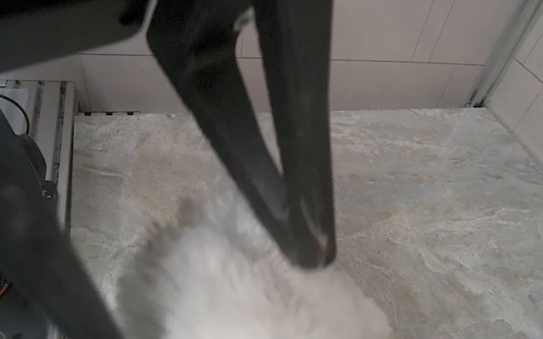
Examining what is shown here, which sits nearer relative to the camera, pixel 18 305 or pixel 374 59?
pixel 18 305

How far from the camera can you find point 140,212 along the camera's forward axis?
18.32 inches

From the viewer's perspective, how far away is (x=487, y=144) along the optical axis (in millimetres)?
688

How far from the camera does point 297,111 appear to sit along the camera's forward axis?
7.9 cm

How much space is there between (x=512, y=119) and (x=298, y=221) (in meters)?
0.807

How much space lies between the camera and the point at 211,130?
0.106m

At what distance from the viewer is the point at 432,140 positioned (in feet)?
2.199

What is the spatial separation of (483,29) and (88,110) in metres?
0.678

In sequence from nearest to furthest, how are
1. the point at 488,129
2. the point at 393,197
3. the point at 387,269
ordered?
the point at 387,269 < the point at 393,197 < the point at 488,129

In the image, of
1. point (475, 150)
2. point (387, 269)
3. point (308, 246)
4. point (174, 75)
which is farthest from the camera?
point (475, 150)

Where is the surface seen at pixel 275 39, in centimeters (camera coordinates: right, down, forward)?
(0.1, -2.1, 7.8)

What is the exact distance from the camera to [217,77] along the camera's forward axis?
113 millimetres

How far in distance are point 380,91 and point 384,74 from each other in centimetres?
3.0

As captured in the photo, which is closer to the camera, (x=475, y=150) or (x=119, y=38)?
(x=119, y=38)

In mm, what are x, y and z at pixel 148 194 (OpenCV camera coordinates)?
(-151, 32, 488)

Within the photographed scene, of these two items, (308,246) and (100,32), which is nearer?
(308,246)

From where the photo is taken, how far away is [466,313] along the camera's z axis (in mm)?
428

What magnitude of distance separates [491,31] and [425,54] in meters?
0.119

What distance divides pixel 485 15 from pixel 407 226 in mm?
424

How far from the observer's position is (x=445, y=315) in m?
0.422

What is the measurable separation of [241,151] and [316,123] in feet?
0.088

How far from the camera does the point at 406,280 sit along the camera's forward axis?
0.449m

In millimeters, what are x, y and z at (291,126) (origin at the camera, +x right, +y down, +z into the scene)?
(4, -7, 81)
